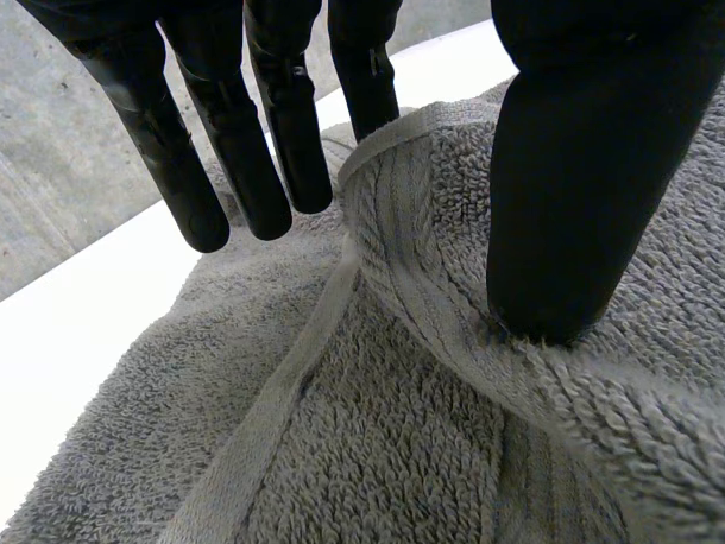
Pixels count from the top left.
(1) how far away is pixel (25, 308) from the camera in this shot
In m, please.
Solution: About 0.409 m
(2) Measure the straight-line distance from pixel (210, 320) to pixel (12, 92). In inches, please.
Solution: About 17.3 in
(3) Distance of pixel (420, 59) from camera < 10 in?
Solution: No
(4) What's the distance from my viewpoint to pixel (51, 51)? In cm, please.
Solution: About 47.8 cm
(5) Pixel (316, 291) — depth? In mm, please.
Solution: About 183 mm
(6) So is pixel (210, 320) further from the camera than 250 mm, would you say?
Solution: No
